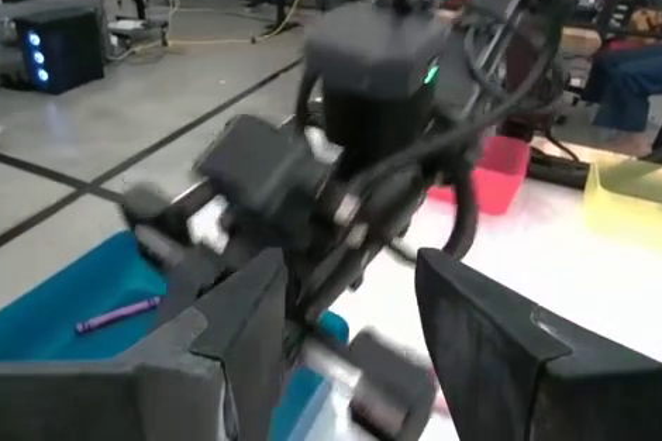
Query: Give the horizontal offset in the image from the fingertips to the purple crayon. Use a full sentence.
Result: The TCP must translate sideways to align with the purple crayon, by 7.4 in left.
Query: Approach-axis distance from fingertips to the blue tray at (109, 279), please. Use a full sentence.
Result: Measured along the approach axis, the fingertips are short of the blue tray by 11.7 in.
Query: Please estimate how far the purple crayon lies ahead of the gripper tips along its pointing axis. Use a full sentence.
Result: Looking down the gripper's axis, the fingertips are behind the purple crayon by 11.3 in.
Query: Need the vertical delta between the gripper's pointing axis and the purple crayon in end-effector coordinates. Use a full sentence.
Result: To bring the jaws onto the purple crayon vertically in the wrist view, the gripper should travel 8.1 in down.
Query: which way to nudge the arm for the blue tray, left or right
Use a full sentence.
Result: To bring the tool in line with the blue tray, nudge it left.
Query: How big a vertical shift, in the gripper's own frame, aims the gripper at the blue tray? Use a full sentence.
Result: According to the wrist camera, the blue tray sits relative to the claw's center line at 7.0 in down.
